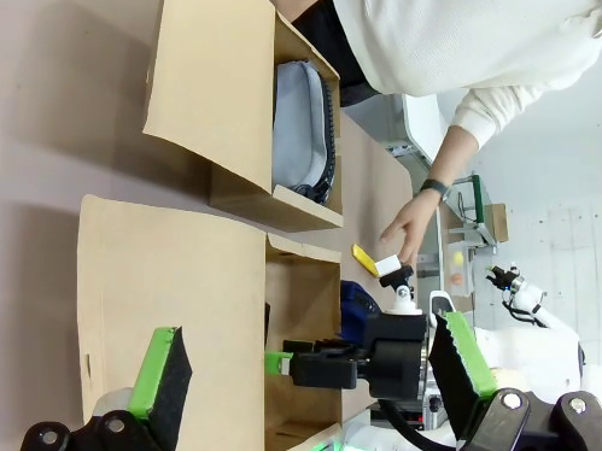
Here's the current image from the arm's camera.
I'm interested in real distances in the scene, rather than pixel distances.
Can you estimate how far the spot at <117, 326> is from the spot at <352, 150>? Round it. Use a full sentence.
Between the spot at <352, 150> and the spot at <117, 326>, the distance is 0.69 m.

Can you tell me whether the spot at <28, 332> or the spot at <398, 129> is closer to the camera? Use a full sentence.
Of the spot at <28, 332> and the spot at <398, 129>, the lower depth value goes to the spot at <28, 332>.

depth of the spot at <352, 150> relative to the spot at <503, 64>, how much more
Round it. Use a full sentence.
The depth gap between the spot at <503, 64> and the farther spot at <352, 150> is 0.14 m.

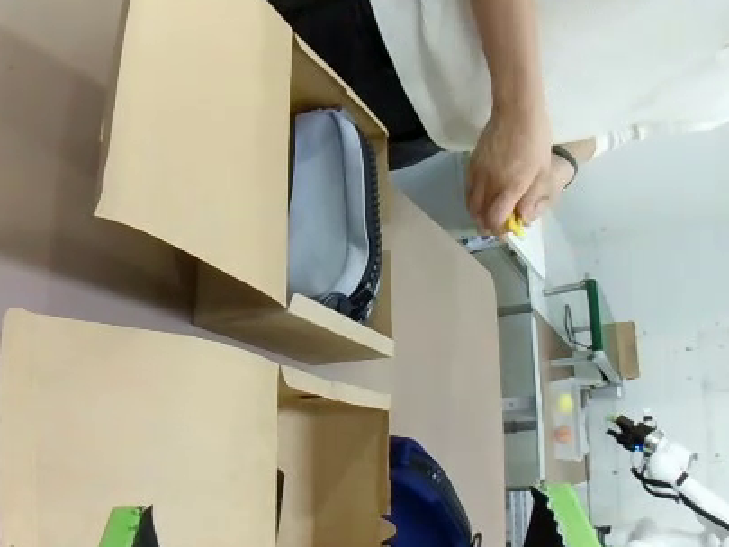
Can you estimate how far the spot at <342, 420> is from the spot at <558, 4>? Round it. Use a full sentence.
Between the spot at <558, 4> and the spot at <342, 420>, the distance is 0.53 m.

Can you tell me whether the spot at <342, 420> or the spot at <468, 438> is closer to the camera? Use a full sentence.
Of the spot at <342, 420> and the spot at <468, 438>, the lower depth value goes to the spot at <342, 420>.

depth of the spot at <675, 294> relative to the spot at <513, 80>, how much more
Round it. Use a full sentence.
The depth gap between the spot at <513, 80> and the farther spot at <675, 294> is 2.68 m.

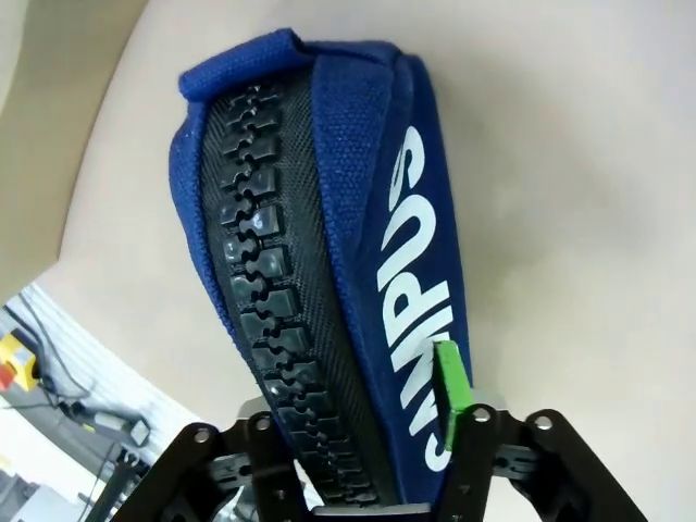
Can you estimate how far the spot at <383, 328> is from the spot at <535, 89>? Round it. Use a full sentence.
Between the spot at <535, 89> and the spot at <383, 328>, the distance is 0.10 m.

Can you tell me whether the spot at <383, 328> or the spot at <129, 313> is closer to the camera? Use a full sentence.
Of the spot at <383, 328> and the spot at <129, 313>, the lower depth value goes to the spot at <383, 328>.

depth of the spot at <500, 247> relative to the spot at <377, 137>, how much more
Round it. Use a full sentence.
The depth gap between the spot at <377, 137> and the farther spot at <500, 247> is 0.07 m.

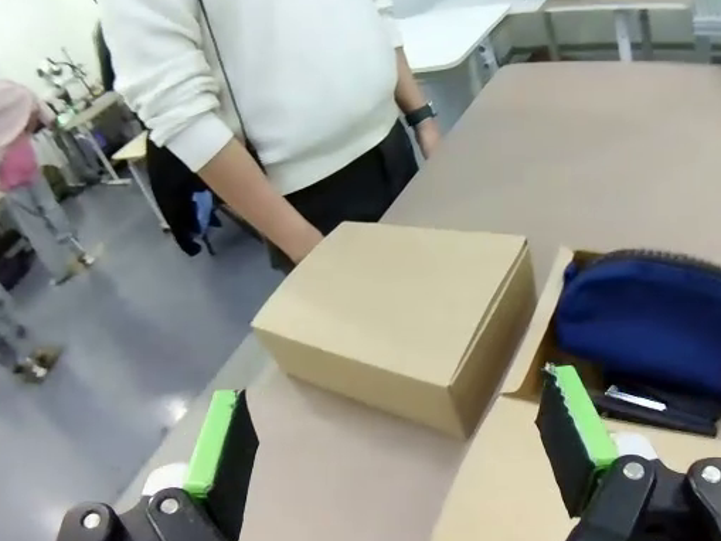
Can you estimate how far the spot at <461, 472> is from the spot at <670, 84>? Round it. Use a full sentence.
Between the spot at <670, 84> and the spot at <461, 472>, the distance is 0.84 m.

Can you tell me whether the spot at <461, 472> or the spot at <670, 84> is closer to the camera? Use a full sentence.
Of the spot at <461, 472> and the spot at <670, 84>, the lower depth value goes to the spot at <461, 472>.

